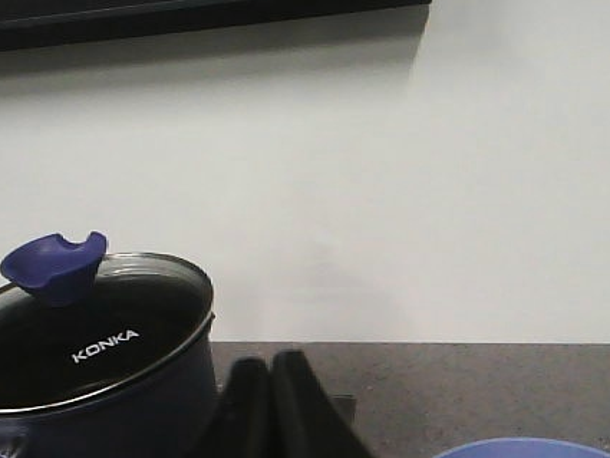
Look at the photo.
### Depth estimate for the blue knob, please. No need to be exact.
Around 41 centimetres.

### width of the blue knob? No need to be exact.
It measures about 5 centimetres.

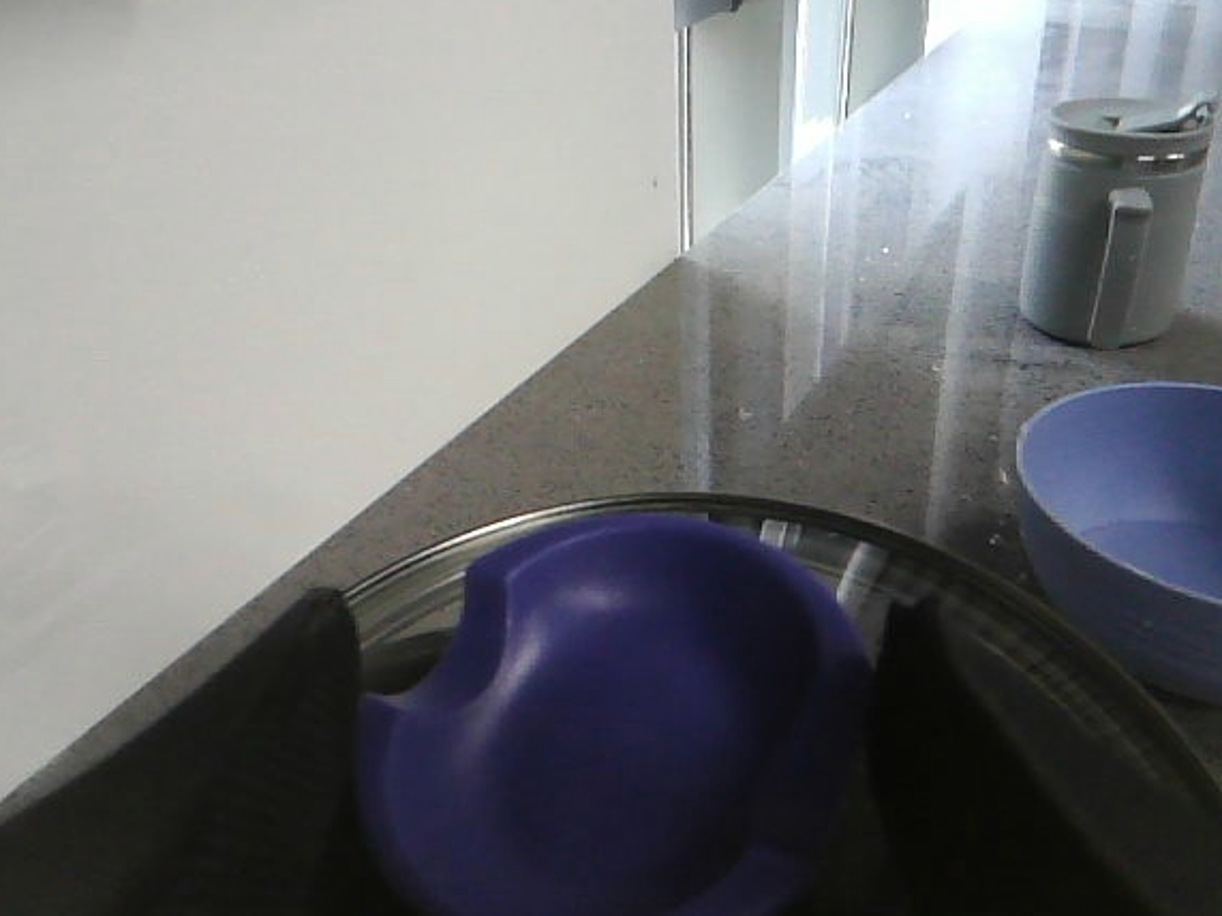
### Depth estimate for the blue bowl at pixel (1163, 489), please. No need to be exact.
Around 45 centimetres.

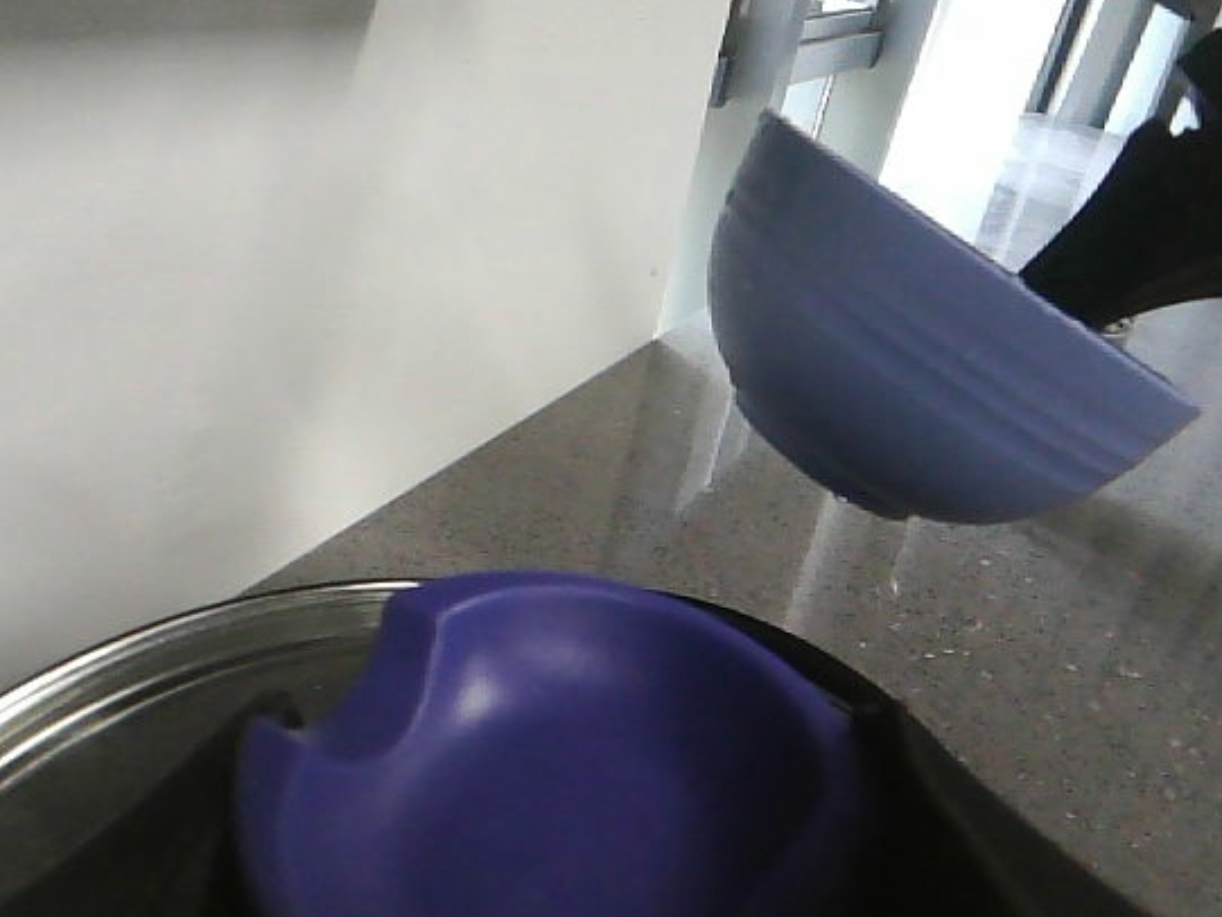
### Depth estimate for the blue bowl at pixel (897, 362), please. No need to be exact.
Around 27 centimetres.

